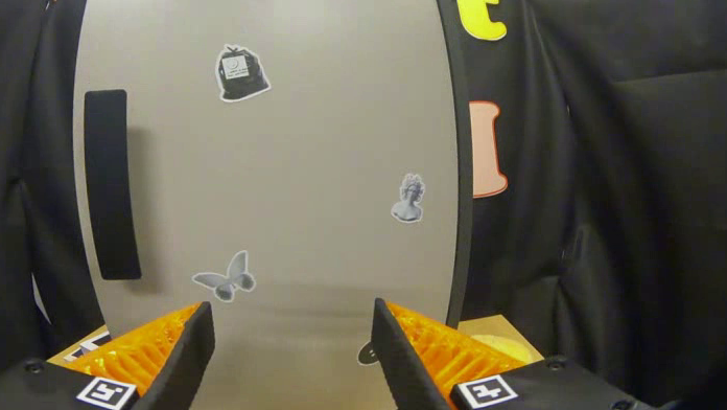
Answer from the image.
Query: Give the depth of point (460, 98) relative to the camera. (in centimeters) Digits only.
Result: 32.1
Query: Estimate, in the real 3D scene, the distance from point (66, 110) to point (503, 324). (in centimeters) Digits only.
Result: 139.9
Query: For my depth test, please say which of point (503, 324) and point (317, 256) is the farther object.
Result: point (503, 324)
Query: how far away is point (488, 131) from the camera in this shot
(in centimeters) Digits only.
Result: 88.0
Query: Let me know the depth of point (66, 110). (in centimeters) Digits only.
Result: 63.4
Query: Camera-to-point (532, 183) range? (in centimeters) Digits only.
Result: 90.9
